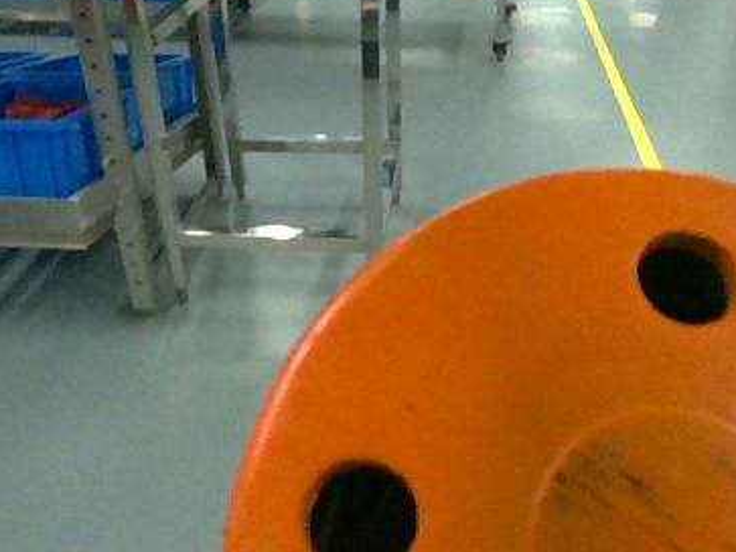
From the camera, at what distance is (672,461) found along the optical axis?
0.069m

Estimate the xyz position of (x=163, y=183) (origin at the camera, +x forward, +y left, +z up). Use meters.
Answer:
(1.875, 0.457, 0.207)

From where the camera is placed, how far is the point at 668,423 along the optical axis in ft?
0.230

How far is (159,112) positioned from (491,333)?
1796 mm

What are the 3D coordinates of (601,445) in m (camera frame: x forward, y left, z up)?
(0.070, -0.021, -0.015)

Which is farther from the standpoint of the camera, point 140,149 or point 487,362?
point 140,149

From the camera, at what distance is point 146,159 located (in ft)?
6.630

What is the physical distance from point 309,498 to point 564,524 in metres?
0.022

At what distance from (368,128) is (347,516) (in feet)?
5.541

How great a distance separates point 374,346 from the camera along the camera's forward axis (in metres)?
0.075

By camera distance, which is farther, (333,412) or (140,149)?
(140,149)

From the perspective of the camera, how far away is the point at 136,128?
2.010m

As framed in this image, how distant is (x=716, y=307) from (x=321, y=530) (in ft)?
0.151

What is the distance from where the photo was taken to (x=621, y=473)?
6.9 centimetres

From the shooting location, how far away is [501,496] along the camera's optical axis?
70 millimetres

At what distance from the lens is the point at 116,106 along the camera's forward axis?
1.699m

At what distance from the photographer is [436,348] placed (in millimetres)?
75

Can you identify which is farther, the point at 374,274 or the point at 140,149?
the point at 140,149

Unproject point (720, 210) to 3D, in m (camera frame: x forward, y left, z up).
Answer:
(0.078, -0.035, 0.007)
